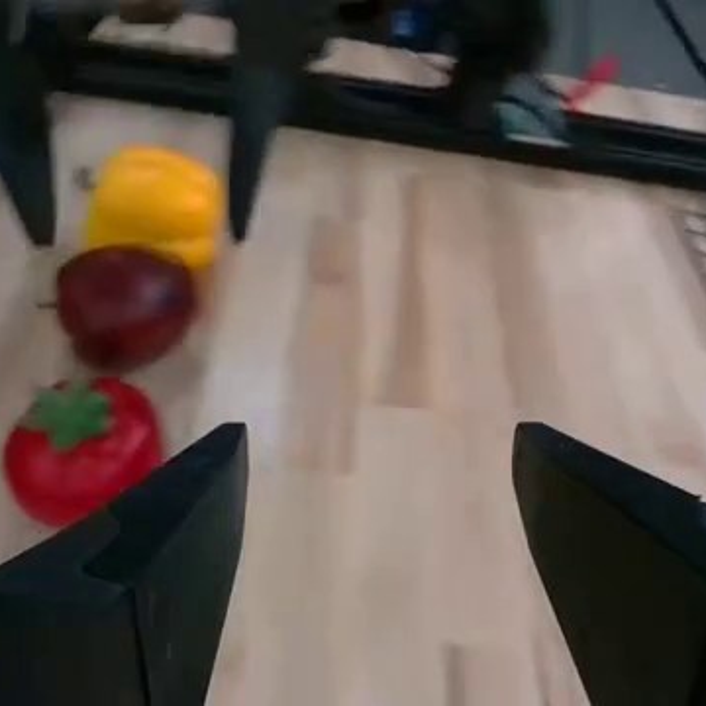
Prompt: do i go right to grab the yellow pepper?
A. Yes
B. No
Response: B

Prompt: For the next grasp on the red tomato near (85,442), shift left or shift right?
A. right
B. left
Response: B

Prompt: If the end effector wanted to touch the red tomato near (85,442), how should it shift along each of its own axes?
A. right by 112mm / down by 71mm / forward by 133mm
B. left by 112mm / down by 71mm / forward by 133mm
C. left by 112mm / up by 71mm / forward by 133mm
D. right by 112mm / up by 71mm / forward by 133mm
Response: B

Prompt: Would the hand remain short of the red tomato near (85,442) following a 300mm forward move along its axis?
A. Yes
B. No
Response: B

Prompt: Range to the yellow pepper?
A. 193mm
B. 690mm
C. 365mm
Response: C

